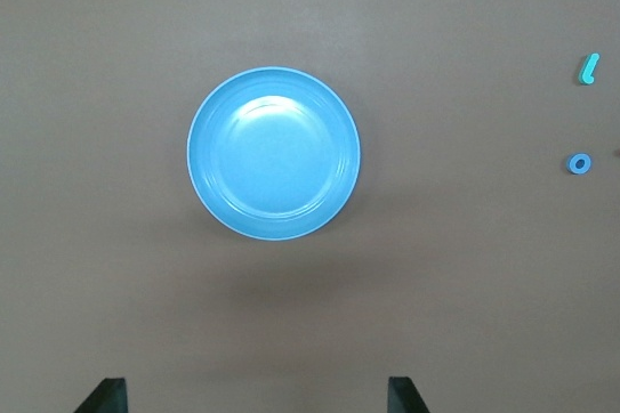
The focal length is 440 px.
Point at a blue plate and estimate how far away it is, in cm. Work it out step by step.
Position in the image: (274, 139)
Edges: (273, 67), (273, 240)
Span in pixels = 240 - 67 = 173 px
Actual span ≈ 19.6 cm
Depth = focal length · actual span / span in pixels = 440 · 19.6 / 173 = 49.8 cm
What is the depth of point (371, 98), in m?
0.51
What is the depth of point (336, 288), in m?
0.56
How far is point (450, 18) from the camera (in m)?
0.49
